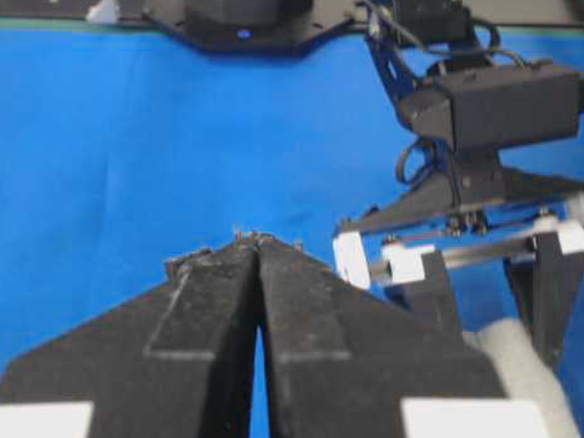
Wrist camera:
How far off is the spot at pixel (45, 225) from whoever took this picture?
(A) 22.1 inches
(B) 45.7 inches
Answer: A
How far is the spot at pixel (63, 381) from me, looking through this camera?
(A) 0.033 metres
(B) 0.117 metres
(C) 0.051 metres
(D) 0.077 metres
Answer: D
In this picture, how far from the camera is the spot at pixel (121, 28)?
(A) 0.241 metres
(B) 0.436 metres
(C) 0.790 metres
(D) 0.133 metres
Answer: C
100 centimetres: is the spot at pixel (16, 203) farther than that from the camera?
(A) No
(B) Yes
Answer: A
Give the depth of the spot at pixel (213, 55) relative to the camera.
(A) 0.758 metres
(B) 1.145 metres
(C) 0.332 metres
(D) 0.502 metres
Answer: A
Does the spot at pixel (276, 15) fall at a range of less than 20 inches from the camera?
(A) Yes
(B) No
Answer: B
